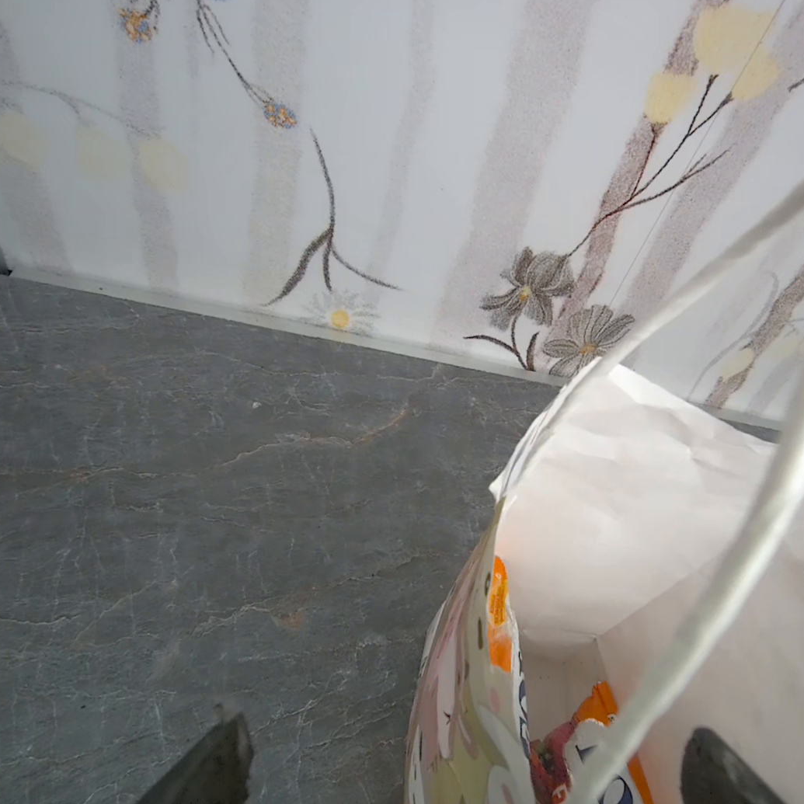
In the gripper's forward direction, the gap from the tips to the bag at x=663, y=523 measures 14.9 cm.
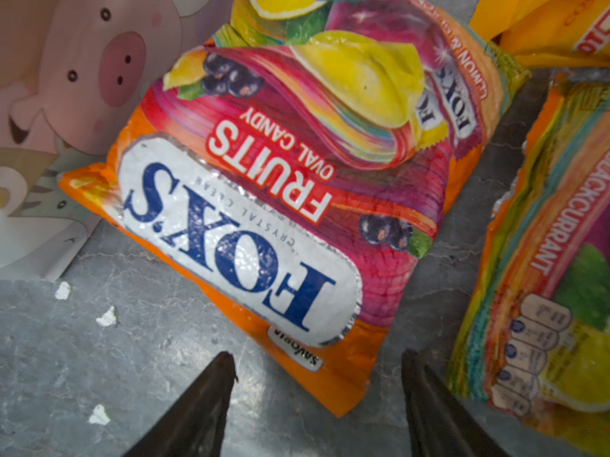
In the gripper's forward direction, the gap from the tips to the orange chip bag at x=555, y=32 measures 5.6 cm.
